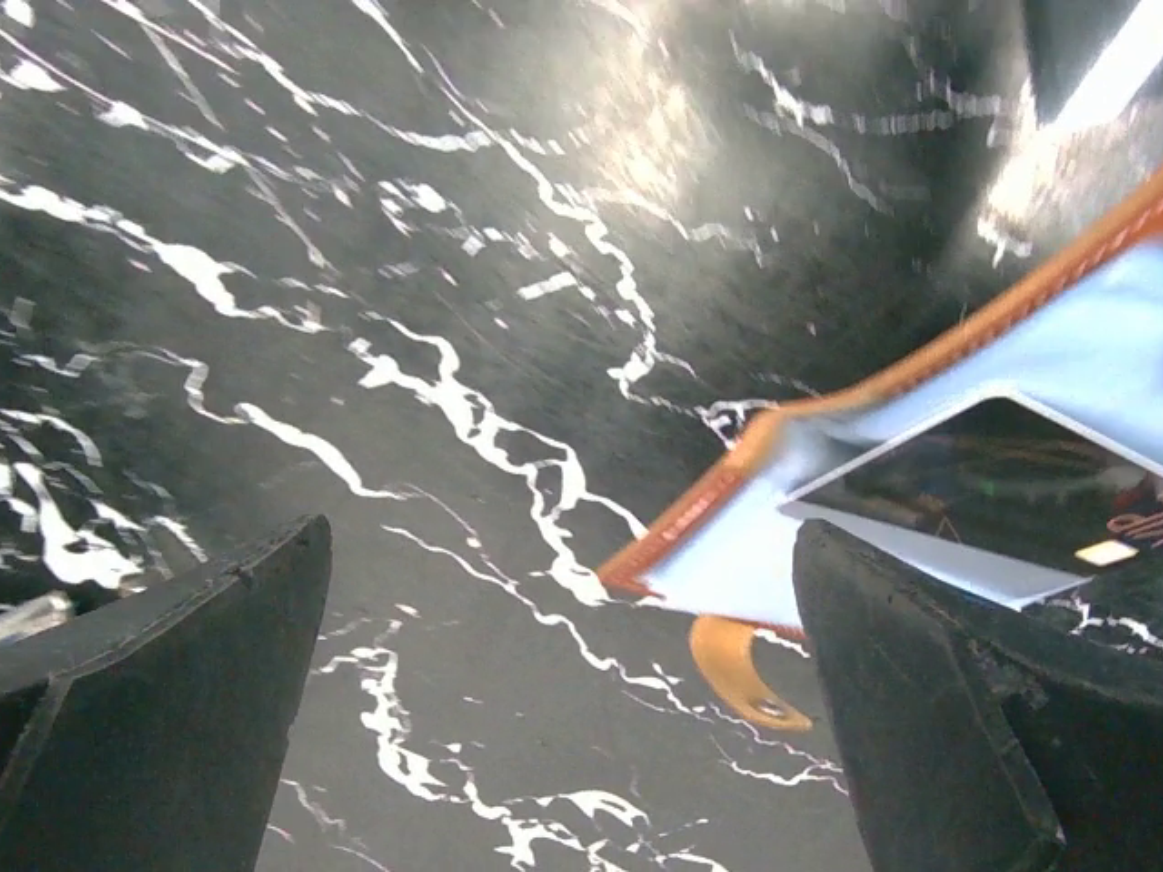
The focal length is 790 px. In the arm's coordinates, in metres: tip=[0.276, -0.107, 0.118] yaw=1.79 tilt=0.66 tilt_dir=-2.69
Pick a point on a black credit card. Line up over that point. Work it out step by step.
Black credit card: pixel (1003, 480)
Spot straight below the gripper: (617, 425)
Error right in the image ≈ 0.082 m
Error up in the image ≈ 0.011 m (measured parallel to the ground, though from here the point appears below the landing spot)
Image right, in the arm's axes = (cos(yaw), sin(yaw)) = (cos(1.79), sin(1.79)) = (-0.217, 0.976)
Image up, in the arm's axes = (-sin(yaw), cos(yaw)) = (-0.976, -0.217)
Move = error right × image right + error up × image up = 0.082 × (-0.217, 0.976) + 0.011 × (-0.976, -0.217) = (-0.029, 0.078) m
New position = tip + move = (0.276, -0.107) + (-0.029, 0.078) = (0.247, -0.029) m
Distance to move = √((-0.029)² + 0.078²) = 0.083 m
Already lined up (within 0.02 m)? 0.083 ≥ 0.02, so no
